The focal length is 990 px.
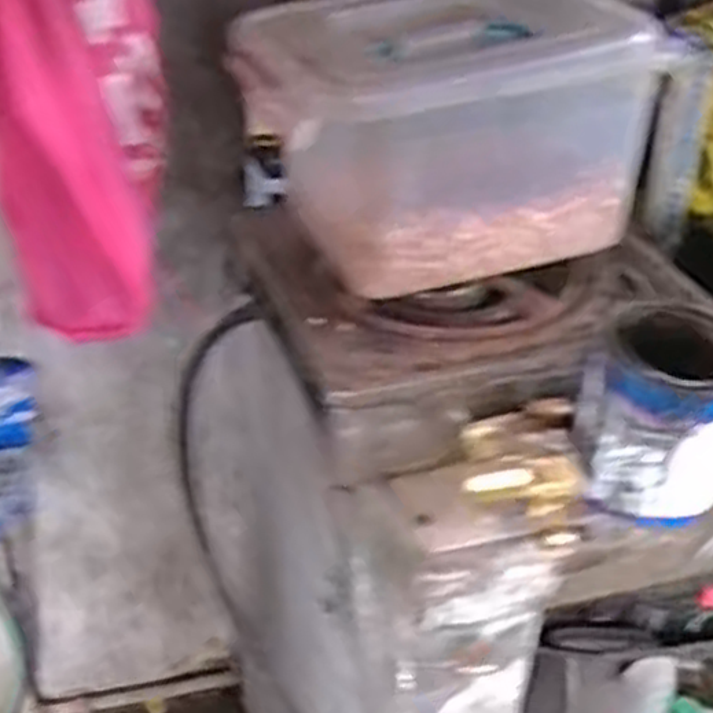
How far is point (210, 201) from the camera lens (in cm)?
109.2

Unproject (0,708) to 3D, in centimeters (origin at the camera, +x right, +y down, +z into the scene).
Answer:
(-51.8, 51.2, 144.8)

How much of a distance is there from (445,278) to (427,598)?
0.228 m

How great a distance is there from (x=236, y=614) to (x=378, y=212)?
0.984 metres

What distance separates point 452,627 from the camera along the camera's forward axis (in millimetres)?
733

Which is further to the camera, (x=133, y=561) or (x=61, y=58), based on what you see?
(x=133, y=561)

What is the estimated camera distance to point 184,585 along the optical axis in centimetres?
145.3

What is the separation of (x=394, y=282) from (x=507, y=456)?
146mm

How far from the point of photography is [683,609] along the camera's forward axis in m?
1.025

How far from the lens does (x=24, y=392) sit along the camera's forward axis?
2.087ft

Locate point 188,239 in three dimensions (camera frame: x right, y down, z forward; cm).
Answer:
(-18.8, -13.1, 110.8)

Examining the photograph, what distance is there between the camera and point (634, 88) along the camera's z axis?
28.84 inches

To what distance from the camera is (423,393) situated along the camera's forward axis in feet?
2.296

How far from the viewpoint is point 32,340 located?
1130mm

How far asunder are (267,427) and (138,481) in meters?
0.183

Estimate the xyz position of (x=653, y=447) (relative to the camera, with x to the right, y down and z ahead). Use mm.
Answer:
(197, 60, 670)

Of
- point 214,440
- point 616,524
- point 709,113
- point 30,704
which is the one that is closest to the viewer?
point 616,524

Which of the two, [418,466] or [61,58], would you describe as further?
[418,466]

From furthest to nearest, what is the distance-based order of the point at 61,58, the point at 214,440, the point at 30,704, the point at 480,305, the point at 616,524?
the point at 30,704, the point at 214,440, the point at 480,305, the point at 616,524, the point at 61,58

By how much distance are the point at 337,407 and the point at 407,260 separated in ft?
0.378

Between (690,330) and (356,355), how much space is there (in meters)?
0.234

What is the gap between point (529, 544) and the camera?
0.693 metres
